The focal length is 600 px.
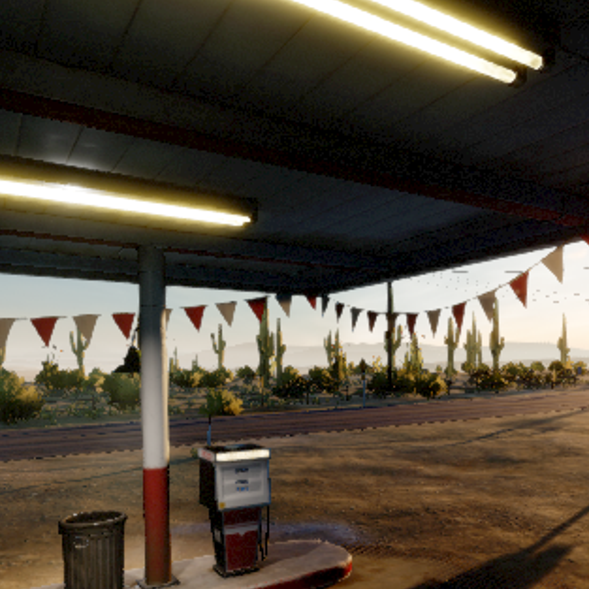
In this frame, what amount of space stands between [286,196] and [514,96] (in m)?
2.69

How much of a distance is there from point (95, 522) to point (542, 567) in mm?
5581

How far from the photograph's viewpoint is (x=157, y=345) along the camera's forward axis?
7.27m

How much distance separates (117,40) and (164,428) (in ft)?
15.6

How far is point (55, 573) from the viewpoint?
27.0ft

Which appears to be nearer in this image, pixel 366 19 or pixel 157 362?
pixel 366 19

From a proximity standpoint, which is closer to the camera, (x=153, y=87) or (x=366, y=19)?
(x=366, y=19)

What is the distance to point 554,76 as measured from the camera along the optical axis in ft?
10.9

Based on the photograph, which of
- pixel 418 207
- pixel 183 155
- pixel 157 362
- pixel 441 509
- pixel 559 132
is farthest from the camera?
pixel 441 509

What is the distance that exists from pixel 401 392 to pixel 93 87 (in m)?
33.7

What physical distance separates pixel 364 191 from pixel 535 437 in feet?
47.8

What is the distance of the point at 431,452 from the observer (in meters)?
15.6

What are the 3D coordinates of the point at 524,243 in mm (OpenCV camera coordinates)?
(2486, -540, 6320)

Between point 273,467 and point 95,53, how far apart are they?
11.9 meters

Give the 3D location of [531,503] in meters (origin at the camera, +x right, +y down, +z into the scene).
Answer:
(4.44, 3.92, 10.29)

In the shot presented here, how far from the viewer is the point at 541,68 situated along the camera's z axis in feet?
9.21

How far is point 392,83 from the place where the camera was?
3.57 metres

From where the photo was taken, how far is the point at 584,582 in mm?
6533

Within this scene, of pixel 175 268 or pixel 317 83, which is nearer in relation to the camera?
pixel 317 83

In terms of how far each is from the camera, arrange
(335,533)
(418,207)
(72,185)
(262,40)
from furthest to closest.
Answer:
(335,533), (418,207), (72,185), (262,40)

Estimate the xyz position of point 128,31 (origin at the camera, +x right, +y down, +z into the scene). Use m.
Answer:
(-0.73, -1.19, 3.28)

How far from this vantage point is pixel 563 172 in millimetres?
4812

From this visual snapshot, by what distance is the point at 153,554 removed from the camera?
22.8 feet
